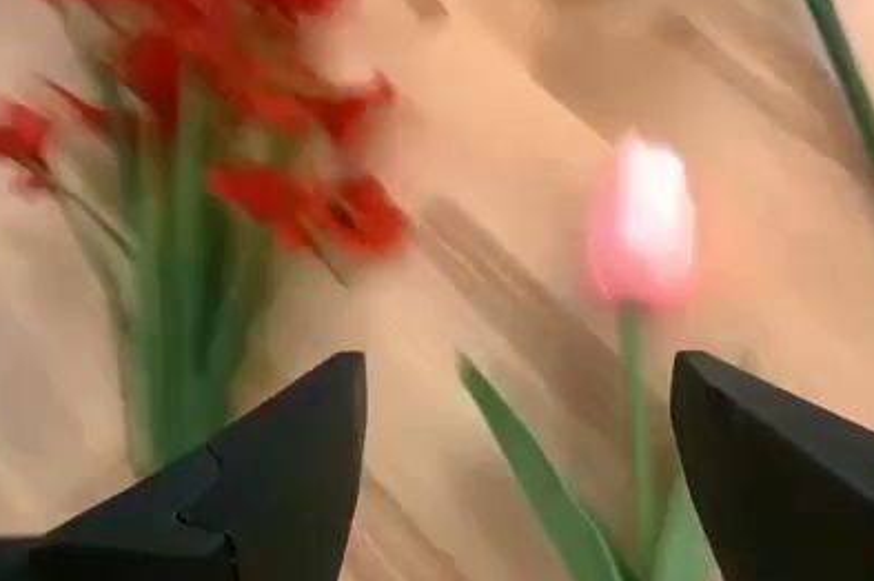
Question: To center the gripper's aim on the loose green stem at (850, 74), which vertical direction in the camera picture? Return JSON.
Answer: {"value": "up"}

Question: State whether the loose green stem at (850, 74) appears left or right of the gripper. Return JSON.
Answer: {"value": "right"}

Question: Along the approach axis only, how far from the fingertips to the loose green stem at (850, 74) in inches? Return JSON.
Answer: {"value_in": 4.4}

